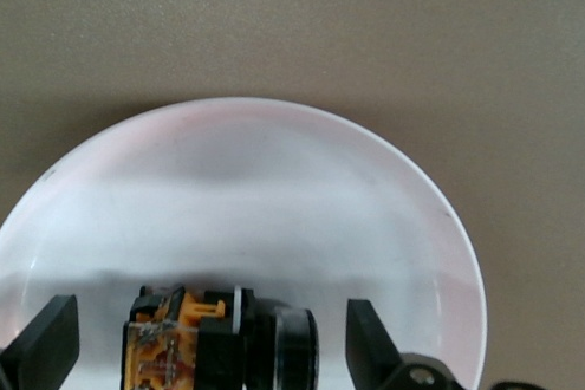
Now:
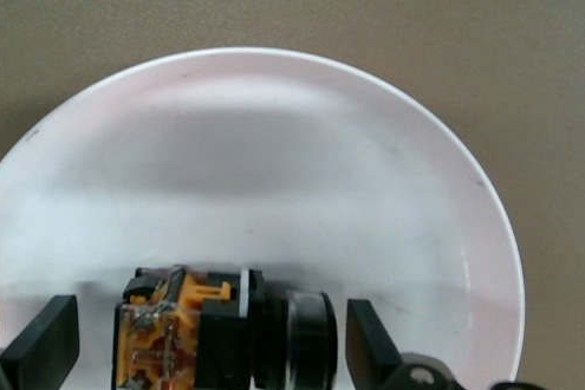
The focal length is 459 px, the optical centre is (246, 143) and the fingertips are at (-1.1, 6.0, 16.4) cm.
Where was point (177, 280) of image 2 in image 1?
[178, 298]
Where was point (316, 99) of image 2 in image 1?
[303, 137]
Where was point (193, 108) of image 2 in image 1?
[191, 145]
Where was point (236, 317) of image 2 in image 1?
[230, 333]
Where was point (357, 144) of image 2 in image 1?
[340, 176]
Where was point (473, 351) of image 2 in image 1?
[442, 340]
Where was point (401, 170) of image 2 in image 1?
[378, 198]
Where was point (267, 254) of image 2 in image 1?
[258, 273]
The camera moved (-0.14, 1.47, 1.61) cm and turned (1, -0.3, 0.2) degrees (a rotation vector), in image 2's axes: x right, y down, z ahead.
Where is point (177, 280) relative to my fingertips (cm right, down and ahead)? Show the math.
Match in image 1: (178, 298)
Lens distortion: small
Corrected for the turn = (178, 298) rotated by (-1, 0.3, -0.2) degrees = (181, 307)
Disparity in y = 307 - 280 = 27 px
Pixels from centre = 307 - 143 = 164 px
Depth = (focal length · move down - pixels from centre · move ahead) / disparity = (459 · 1.47 - 164 · 1.61) / 27 = (674.73 - 264.04) / 27 = 410.69 / 27 = 15.2 cm
Right of the camera = (x - centre x) · depth / focal length = (177 - 246) · 15.2 / 459 = -2.3 cm
Down from the camera = (y - centre y) · depth / focal length = (280 - 143) · 15.2 / 459 = 4.5 cm
Offset = (right, down, depth) - fingertips = (-2.3, 4.5, 15.2) - (-1.1, 6.0, 16.4) = (-1.2, -1.5, -1.2) cm
Between the fingers? maybe
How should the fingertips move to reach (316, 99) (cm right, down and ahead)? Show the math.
Match in image 1: (303, 137)
Lens distortion: small
Corrected for the turn = (303, 137) rotated by (-1, 0.3, -0.2) degrees = (305, 145)
Disparity in y = 145 - 99 = 46 px
Pixels from centre = 145 - 143 = 2 px
Depth = (focal length · move down - pixels from centre · move ahead) / disparity = (459 · 1.47 - 2 · 1.61) / 46 = (674.73 - 3.22) / 46 = 671.51 / 46 = 14.6 cm
Right of the camera = (x - centre x) · depth / focal length = (316 - 246) · 14.6 / 459 = 2.2 cm
Down from the camera = (y - centre y) · depth / focal length = (99 - 143) · 14.6 / 459 = -1.4 cm
Offset = (right, down, depth) - fingertips = (2.2, -1.4, 14.6) - (-1.1, 6.0, 16.4) = (3.3, -7.4, -1.8) cm
Between the fingers? no
